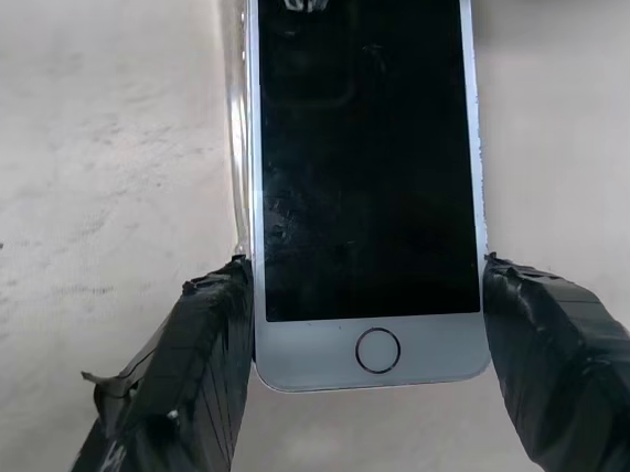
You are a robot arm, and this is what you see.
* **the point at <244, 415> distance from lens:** 10.5 cm
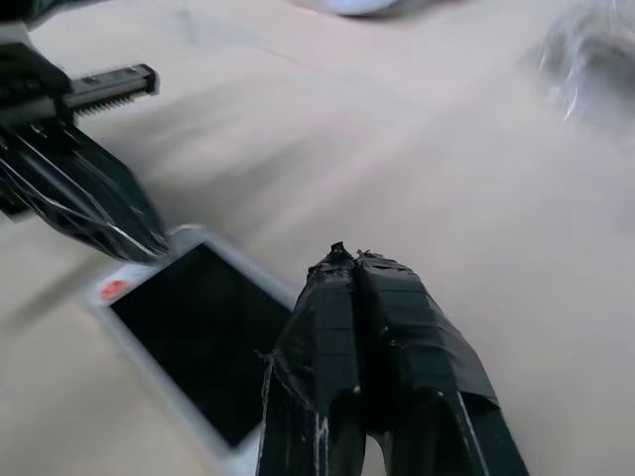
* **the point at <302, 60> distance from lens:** 32.4 cm
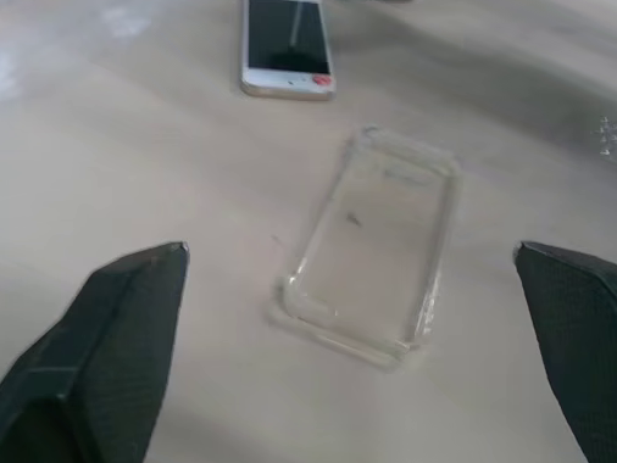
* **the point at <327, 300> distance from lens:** 19.0 cm
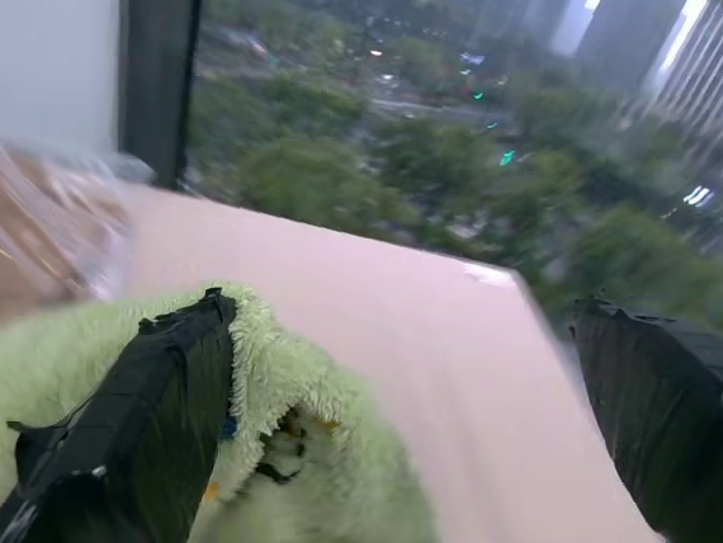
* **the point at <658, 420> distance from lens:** 7.3 cm
